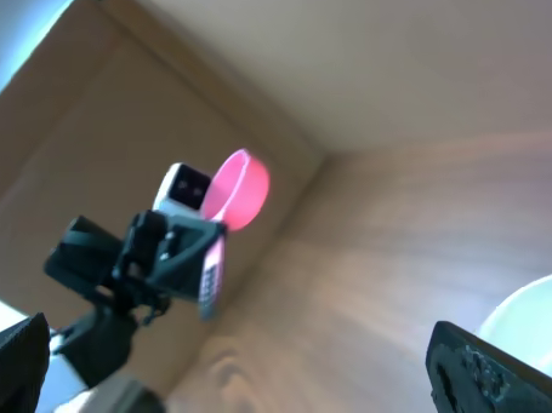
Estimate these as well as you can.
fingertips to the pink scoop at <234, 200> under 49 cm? Yes.
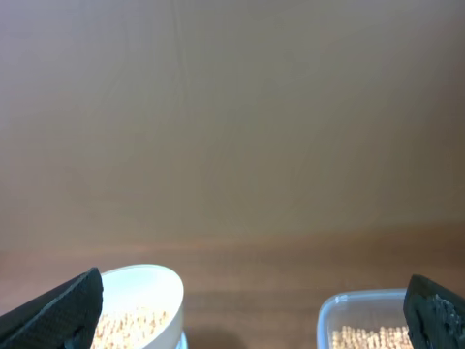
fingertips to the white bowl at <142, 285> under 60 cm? Yes.
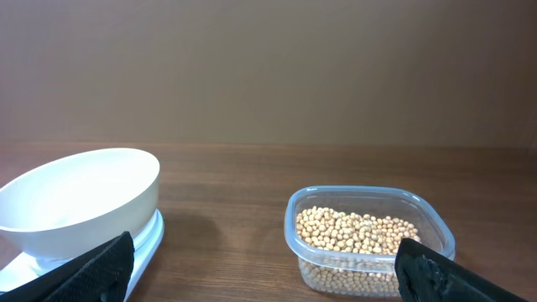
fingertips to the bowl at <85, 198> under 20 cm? No.
